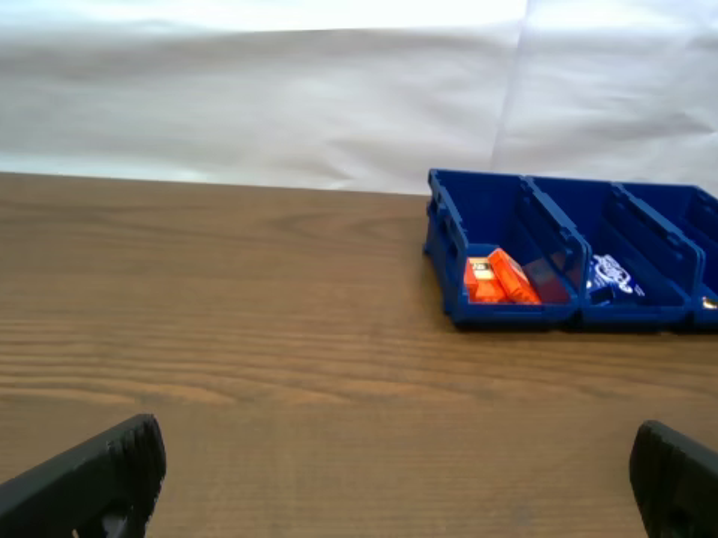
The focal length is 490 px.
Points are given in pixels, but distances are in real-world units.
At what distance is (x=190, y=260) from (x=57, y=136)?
10.43 inches

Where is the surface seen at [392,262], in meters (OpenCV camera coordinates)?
(0.034, -0.007, 0.480)

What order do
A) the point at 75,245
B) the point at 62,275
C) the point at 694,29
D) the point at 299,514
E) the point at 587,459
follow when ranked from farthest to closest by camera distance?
the point at 694,29 → the point at 75,245 → the point at 62,275 → the point at 587,459 → the point at 299,514

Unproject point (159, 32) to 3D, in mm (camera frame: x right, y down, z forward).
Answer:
(-209, -249, 519)

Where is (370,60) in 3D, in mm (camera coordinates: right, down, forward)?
(13, -229, 531)

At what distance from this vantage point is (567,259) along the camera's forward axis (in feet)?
1.24

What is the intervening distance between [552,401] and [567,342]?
0.07 meters

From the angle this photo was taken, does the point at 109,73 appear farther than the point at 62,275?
Yes

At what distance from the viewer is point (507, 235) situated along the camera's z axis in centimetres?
49.3

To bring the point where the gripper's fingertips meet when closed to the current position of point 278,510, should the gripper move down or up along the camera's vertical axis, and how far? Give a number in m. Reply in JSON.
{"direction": "down", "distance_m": 0.092}

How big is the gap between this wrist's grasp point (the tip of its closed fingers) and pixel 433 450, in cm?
21.6

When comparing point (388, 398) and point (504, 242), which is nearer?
point (388, 398)

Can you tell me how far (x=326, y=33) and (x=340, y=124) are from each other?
0.10 m

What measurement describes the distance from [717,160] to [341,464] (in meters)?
0.63

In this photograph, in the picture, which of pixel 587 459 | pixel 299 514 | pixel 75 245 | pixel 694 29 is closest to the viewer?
pixel 299 514

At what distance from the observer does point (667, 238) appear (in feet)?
1.31

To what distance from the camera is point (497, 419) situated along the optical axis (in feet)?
1.04

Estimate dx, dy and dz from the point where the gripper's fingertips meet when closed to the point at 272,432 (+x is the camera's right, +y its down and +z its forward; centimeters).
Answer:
(-5.8, 6.5, 20.4)

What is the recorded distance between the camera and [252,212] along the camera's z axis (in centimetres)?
54.8

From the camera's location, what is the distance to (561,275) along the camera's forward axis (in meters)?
0.38

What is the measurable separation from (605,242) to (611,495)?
28.9 centimetres

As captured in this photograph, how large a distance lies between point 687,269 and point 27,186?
673mm

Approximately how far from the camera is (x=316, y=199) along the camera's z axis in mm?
591

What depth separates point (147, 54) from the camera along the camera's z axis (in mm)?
530

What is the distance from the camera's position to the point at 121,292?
41.0 centimetres

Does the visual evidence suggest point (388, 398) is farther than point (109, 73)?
No

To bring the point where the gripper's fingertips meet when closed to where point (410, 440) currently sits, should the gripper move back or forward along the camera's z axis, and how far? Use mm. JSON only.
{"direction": "forward", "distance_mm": 204}
